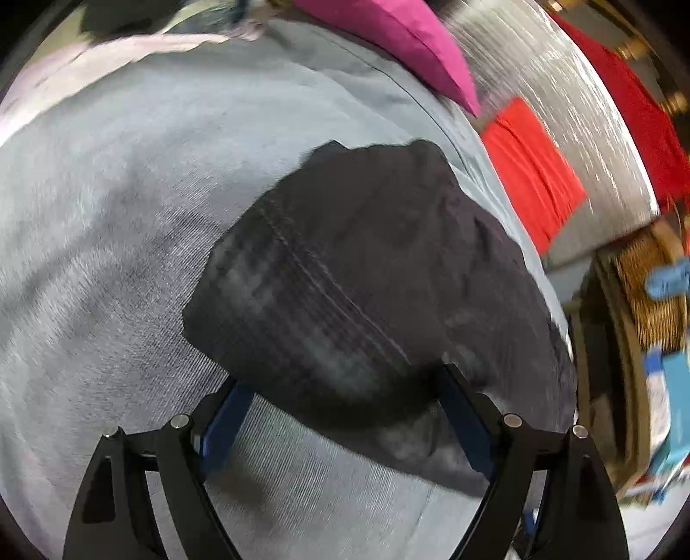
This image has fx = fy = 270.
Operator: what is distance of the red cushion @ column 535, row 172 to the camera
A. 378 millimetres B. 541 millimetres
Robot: B.
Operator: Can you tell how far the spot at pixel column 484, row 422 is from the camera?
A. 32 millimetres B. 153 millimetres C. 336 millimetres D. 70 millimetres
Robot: D.
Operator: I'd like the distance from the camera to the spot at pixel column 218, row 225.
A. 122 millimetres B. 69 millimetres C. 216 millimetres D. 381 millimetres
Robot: A.
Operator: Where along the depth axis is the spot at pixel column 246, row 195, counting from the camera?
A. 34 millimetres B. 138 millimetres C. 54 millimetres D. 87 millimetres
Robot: B.
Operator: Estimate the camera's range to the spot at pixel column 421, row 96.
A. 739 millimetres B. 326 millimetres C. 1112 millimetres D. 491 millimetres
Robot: B.
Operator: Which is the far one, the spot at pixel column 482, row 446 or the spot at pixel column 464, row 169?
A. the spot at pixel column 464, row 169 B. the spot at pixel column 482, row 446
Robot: A.
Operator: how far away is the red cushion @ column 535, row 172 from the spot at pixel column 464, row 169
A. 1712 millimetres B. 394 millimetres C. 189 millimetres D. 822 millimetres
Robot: B.
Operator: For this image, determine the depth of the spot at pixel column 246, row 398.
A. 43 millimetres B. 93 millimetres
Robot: B.
